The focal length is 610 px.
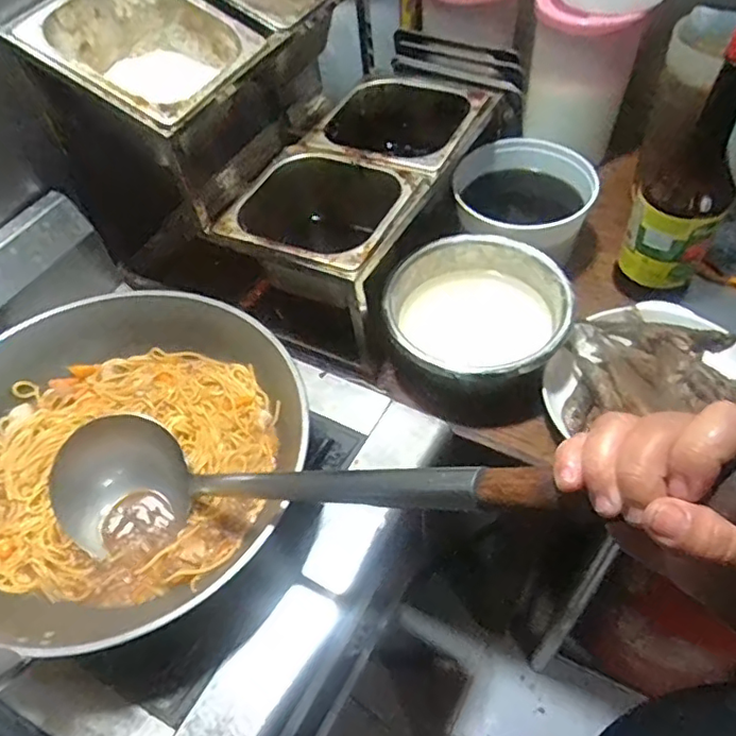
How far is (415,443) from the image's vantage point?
1.960 ft

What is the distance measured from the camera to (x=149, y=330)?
63.7cm

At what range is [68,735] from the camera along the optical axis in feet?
1.48

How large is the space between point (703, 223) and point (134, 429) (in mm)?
609

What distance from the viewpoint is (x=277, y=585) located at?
1.685 feet

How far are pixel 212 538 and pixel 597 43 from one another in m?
0.76

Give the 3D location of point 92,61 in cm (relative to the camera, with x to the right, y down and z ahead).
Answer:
(-28.7, -31.6, 69.5)

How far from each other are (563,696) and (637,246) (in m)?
0.92

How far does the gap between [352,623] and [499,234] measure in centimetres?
44.7

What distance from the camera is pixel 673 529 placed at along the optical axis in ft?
0.74

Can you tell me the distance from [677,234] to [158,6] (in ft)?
1.98

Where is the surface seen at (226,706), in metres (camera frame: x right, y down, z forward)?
(-0.111, 0.266, 0.455)

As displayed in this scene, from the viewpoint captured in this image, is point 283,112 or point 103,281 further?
point 283,112

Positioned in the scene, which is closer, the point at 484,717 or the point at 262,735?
the point at 262,735

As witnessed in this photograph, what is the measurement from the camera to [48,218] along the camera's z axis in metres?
0.68

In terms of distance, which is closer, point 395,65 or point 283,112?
point 395,65

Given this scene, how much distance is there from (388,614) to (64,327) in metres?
0.91

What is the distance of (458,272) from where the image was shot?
72.2 centimetres

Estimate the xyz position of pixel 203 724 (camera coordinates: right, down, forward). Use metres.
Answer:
(-0.128, 0.277, 0.448)

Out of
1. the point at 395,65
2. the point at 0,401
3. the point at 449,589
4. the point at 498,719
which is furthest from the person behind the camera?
the point at 449,589

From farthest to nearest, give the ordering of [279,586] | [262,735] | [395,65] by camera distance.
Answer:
[395,65] → [279,586] → [262,735]

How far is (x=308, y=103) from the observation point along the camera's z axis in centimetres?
111.3

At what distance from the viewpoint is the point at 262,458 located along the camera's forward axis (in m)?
0.55
